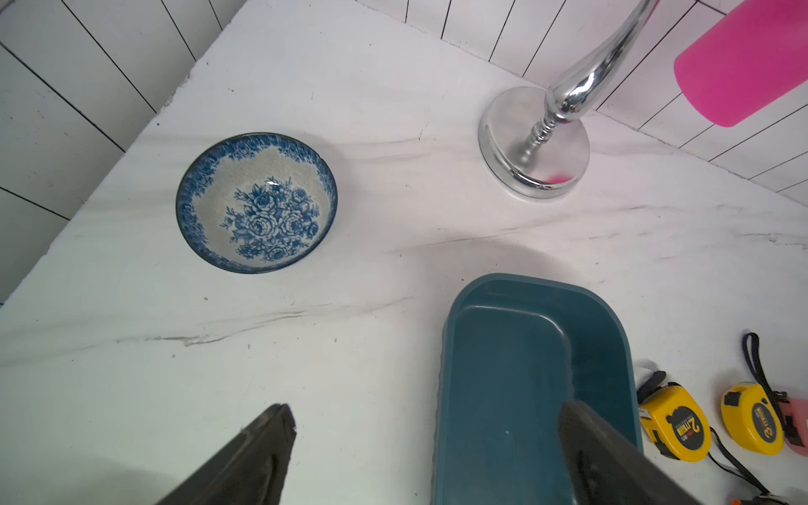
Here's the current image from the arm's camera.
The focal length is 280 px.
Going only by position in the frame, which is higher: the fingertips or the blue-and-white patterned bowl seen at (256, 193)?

the blue-and-white patterned bowl seen at (256, 193)

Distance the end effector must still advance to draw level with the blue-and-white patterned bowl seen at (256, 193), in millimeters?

214 millimeters

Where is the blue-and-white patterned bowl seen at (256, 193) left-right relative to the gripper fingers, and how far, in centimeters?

15.7 centimeters to the left

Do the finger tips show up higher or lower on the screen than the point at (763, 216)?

lower

